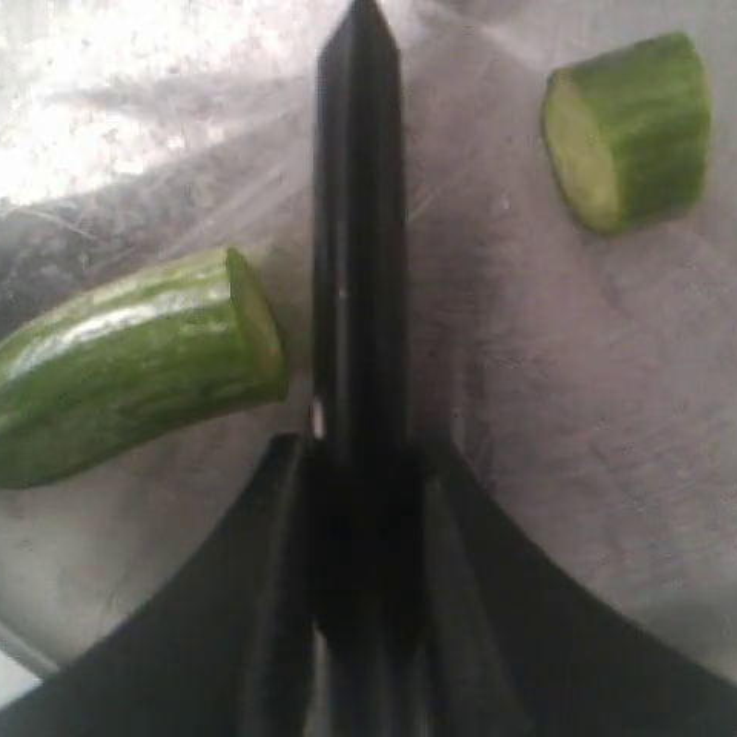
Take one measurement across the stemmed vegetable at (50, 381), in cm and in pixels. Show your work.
Actual span: about 2.5 cm
Edges: (29, 322), (83, 471)
Span in pixels = sqrt((83 - 29)^2 + (471 - 322)^2) = 158 px
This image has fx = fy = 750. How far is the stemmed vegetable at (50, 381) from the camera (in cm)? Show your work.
Distance = focal length * actual span / span in pixels = 750 * 2.5 / 158 = 11.9 cm
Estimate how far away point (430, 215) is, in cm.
13.3
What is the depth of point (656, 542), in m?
0.130
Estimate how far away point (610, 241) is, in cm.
12.8
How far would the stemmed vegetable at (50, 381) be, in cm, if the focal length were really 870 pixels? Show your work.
Distance = focal length * actual span / span in pixels = 870 * 2.5 / 158 = 13.8 cm
